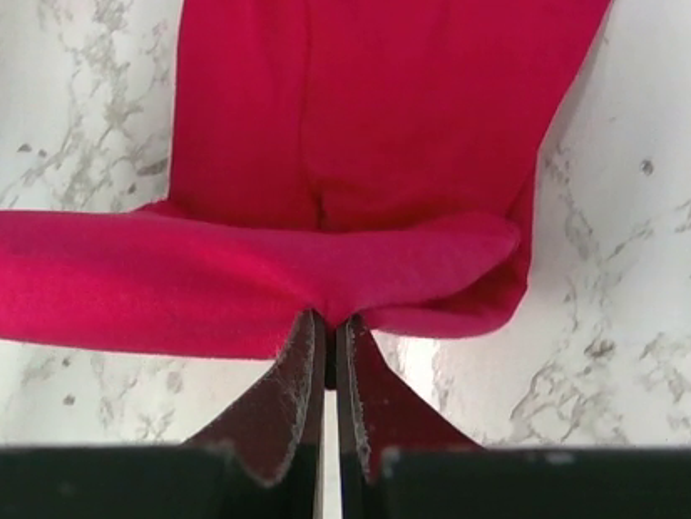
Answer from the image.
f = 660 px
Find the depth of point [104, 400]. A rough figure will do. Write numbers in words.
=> Four hundred twenty-seven millimetres.
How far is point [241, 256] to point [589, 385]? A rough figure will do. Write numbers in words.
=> Two hundred two millimetres.
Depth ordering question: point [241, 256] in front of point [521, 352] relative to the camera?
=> Yes.
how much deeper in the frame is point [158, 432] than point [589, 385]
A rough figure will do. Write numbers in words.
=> One hundred ten millimetres.
